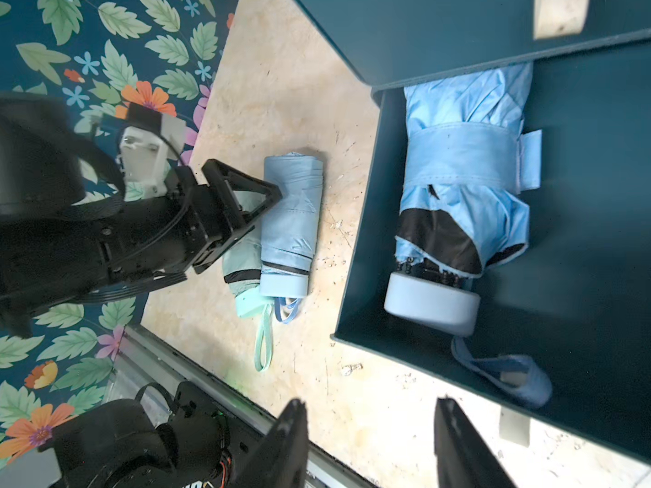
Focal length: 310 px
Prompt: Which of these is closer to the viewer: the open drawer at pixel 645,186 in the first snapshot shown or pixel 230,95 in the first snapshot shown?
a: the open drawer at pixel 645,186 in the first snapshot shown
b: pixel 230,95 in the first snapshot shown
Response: a

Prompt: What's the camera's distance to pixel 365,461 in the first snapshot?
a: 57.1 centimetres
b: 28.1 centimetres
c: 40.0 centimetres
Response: b

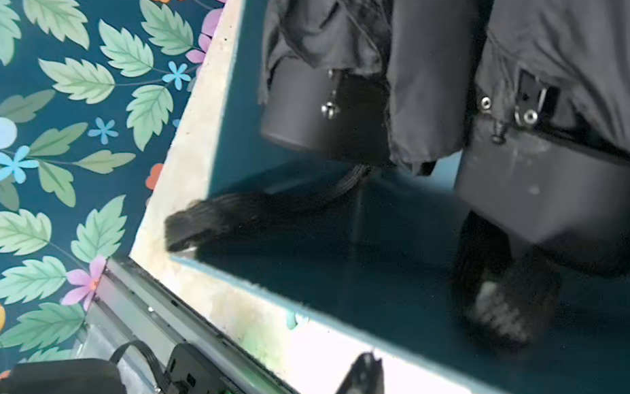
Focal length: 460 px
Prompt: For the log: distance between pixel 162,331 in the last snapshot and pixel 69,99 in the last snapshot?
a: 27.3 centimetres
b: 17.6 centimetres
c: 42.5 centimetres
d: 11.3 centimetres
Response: a

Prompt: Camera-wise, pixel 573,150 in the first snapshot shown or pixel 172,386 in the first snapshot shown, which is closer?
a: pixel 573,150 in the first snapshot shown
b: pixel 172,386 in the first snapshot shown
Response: a

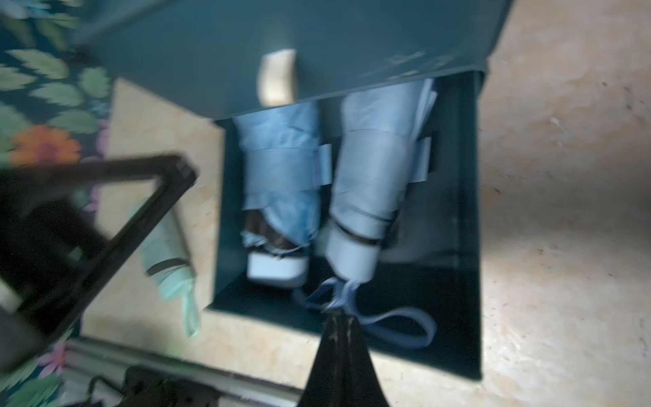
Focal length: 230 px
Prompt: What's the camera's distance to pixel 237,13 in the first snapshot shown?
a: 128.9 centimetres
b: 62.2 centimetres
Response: b

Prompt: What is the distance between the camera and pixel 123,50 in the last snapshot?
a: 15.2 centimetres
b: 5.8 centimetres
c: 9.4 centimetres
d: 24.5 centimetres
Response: c

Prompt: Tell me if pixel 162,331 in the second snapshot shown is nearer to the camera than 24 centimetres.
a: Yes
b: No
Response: b

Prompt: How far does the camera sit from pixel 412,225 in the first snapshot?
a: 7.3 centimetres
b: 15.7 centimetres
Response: b

